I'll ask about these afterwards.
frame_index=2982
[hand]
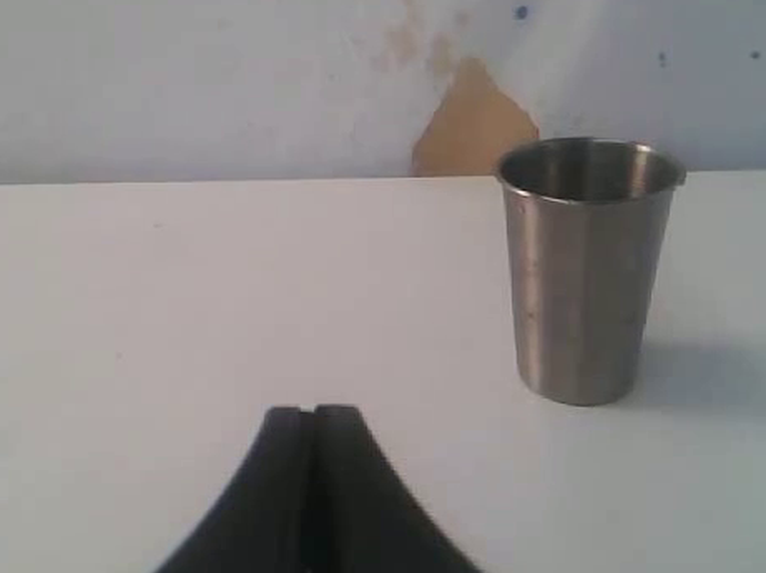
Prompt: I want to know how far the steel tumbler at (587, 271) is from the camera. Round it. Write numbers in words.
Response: Thirty-nine centimetres.

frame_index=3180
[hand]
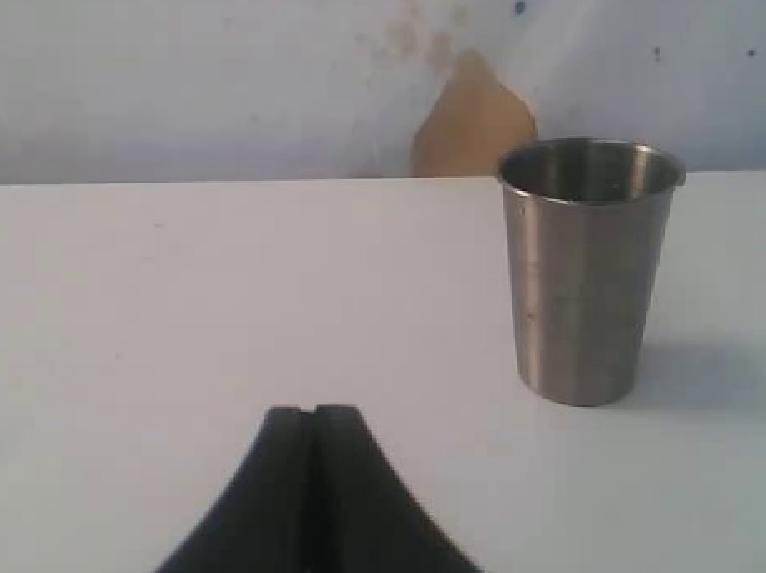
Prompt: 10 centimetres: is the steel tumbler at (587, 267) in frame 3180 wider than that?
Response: No.

